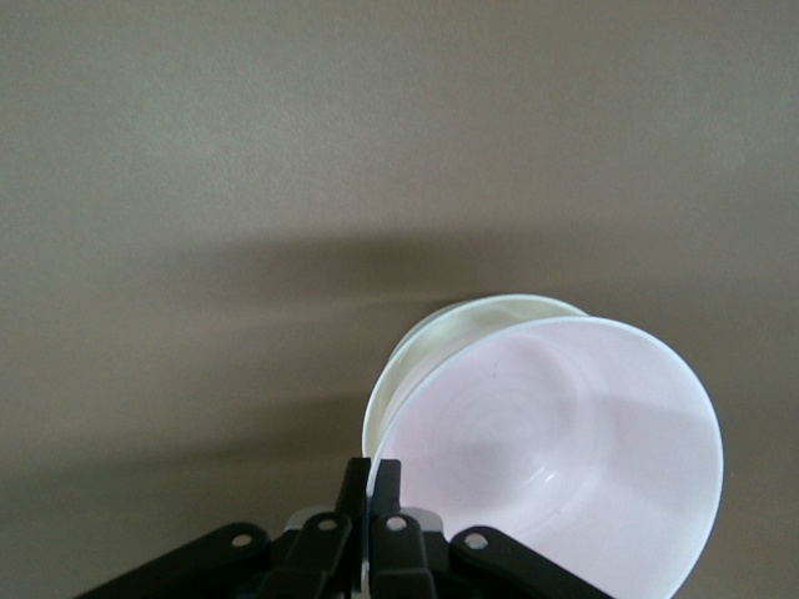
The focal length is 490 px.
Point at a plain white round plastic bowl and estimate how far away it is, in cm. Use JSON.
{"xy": [564, 433], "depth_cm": 21.7}
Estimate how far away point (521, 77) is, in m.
0.215
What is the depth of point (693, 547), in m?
0.161
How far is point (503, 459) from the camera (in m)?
0.221
